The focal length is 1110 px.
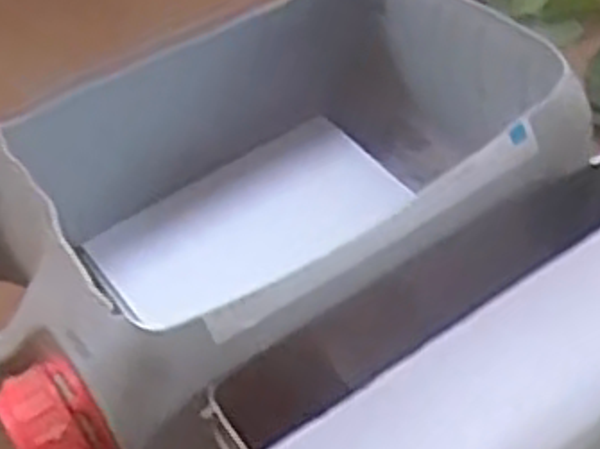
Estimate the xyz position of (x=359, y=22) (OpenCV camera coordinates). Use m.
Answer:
(0.034, -0.116, 0.631)

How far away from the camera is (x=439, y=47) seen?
0.58 metres

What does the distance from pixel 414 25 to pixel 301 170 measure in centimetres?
10.2

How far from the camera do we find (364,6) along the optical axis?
0.62 meters

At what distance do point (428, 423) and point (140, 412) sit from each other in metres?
0.15

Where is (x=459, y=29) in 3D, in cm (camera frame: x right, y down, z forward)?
(8.2, -10.0, 56.0)

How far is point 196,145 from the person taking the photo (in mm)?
638

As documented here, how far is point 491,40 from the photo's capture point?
536mm

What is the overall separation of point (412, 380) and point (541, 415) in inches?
1.79

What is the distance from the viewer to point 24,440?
430 millimetres

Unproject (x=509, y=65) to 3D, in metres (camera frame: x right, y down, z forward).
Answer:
(0.102, -0.078, 0.533)

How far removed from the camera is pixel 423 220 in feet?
1.53

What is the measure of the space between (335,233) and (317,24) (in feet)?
0.41

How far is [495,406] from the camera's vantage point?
321 mm

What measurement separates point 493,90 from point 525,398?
26.0 centimetres

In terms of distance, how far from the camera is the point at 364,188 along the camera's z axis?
60.7 cm

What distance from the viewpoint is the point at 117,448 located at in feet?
1.45
